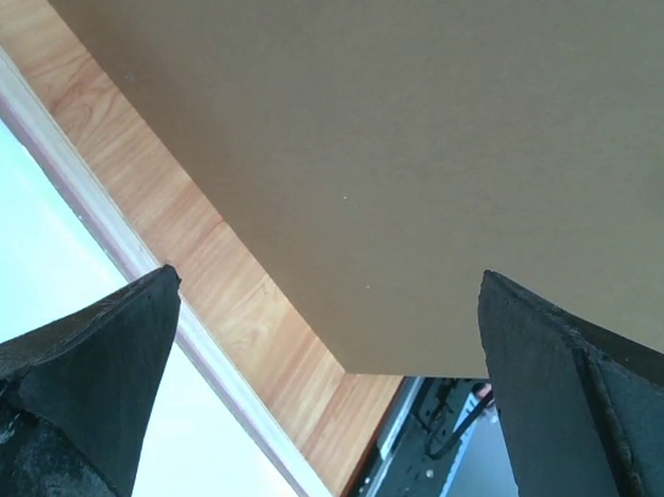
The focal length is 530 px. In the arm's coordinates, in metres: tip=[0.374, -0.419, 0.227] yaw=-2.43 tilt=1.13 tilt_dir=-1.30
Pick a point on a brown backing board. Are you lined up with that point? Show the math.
Brown backing board: at (455, 99)
Spot straight below the gripper: (81, 261)
Error right in the image ≈ 0.089 m
Error up in the image ≈ 0.074 m
Image right, in the arm's axes = (cos(yaw), sin(yaw)) = (cos(-2.43), sin(-2.43)) = (-0.757, -0.653)
Image up, in the arm's axes = (-sin(yaw), cos(yaw)) = (0.653, -0.757)
Move = error right · image right + error up · image up = 0.089 · (-0.757, -0.653) + 0.074 · (0.653, -0.757) = (-0.019, -0.114) m
New position = tip + move = (0.374, -0.419) + (-0.019, -0.114) = (0.355, -0.533) m
Length of the move = √((-0.019)² + (-0.114)²) = 0.116 m
Lined up (within 0.02 m)? 0.116 ≥ 0.02, so no
